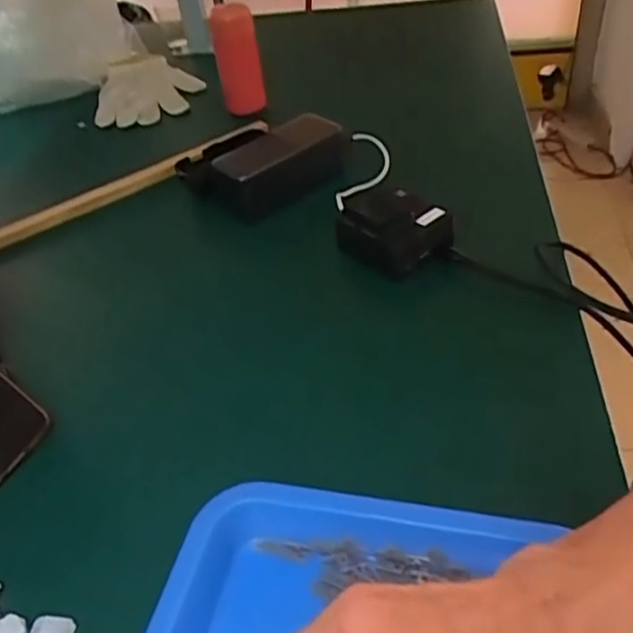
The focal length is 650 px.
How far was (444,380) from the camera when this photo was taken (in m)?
0.607

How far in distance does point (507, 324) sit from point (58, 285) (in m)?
0.452

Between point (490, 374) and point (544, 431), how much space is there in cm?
8.4

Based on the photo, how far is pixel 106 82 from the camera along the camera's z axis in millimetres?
909

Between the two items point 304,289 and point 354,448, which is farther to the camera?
point 354,448

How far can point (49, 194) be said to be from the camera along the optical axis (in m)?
0.794

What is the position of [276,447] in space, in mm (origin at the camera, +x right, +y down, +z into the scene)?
(-43, 142, 704)

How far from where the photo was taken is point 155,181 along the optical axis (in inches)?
26.24

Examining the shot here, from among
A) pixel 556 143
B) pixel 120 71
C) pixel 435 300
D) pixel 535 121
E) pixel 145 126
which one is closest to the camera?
pixel 435 300

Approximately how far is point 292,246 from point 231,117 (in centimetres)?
26.7

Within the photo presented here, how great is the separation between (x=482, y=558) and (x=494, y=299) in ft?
0.756

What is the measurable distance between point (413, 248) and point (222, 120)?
0.371 metres

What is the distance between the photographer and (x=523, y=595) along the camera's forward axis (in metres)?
0.222

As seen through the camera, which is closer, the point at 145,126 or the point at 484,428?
the point at 484,428

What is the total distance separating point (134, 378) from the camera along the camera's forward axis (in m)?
0.704

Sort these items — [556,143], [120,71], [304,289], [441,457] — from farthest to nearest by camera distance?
[556,143], [120,71], [441,457], [304,289]

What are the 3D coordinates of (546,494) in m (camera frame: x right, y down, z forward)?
(0.232, 0.179, 0.657)

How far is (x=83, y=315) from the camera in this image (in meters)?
0.691

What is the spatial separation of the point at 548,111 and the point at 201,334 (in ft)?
6.146

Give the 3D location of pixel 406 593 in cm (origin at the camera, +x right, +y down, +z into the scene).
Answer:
(3.0, 9.2, 21.6)

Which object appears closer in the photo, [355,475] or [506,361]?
[506,361]

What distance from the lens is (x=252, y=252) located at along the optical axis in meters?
0.629

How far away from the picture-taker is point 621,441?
117.6 centimetres
